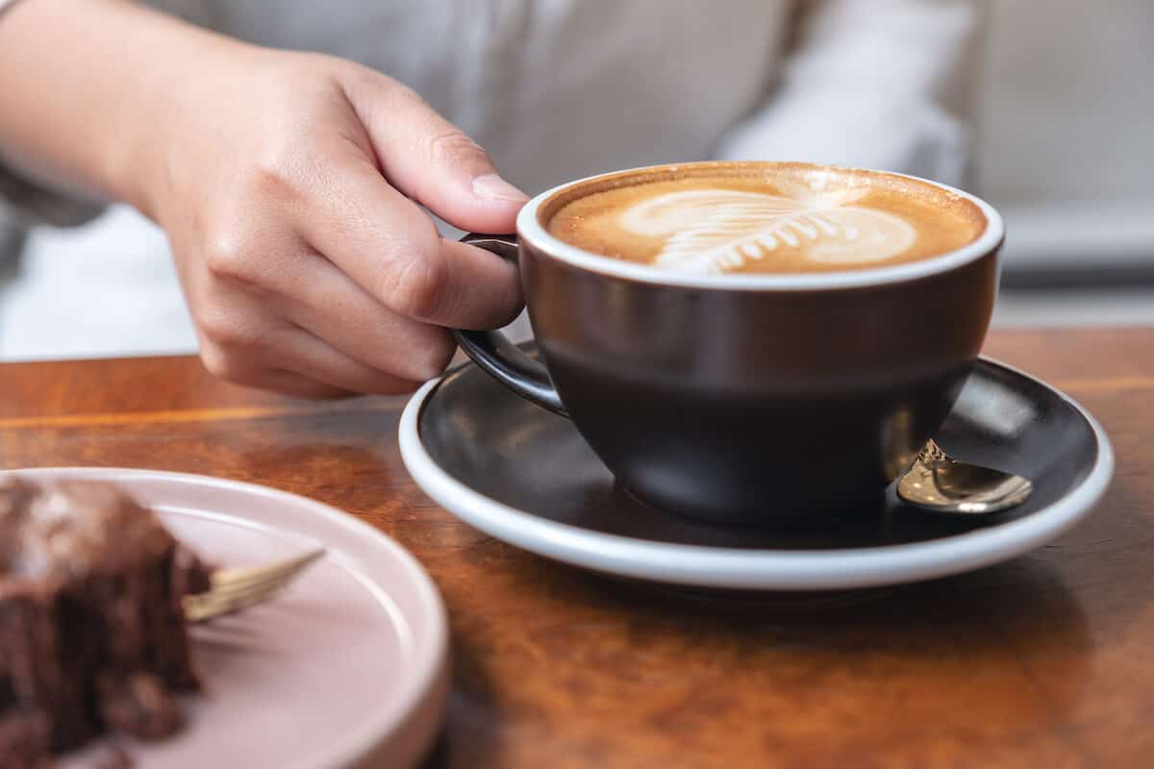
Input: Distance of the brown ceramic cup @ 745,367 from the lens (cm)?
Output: 36.9 cm.
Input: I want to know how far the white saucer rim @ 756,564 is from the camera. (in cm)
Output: 34.8 cm.
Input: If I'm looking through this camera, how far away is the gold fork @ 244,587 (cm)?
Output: 34.9 cm.
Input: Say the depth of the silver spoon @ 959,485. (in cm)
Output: 40.7 cm.
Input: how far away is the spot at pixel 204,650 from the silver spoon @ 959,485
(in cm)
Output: 17.0 cm.
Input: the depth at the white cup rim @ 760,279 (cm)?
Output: 36.3 cm.
